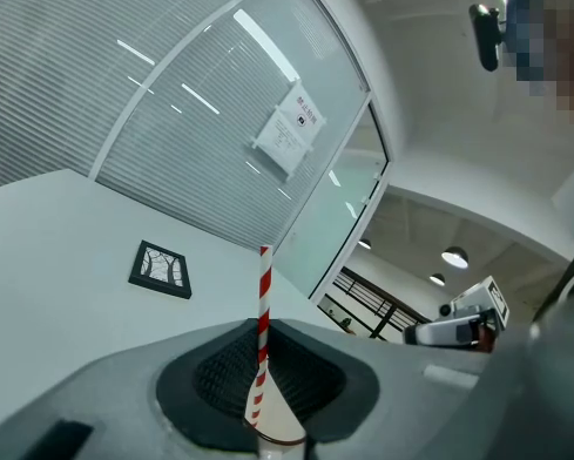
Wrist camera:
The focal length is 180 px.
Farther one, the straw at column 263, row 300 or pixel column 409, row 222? It would be pixel column 409, row 222.
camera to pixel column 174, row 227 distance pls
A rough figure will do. Its depth is about 58 centimeters.
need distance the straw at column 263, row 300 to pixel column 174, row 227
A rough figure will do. Looks like 63 centimeters.
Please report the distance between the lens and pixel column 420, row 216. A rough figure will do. Approximately 422 centimeters.
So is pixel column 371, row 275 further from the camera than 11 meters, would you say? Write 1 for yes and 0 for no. 0
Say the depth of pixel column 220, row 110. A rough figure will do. Close to 68 centimeters.
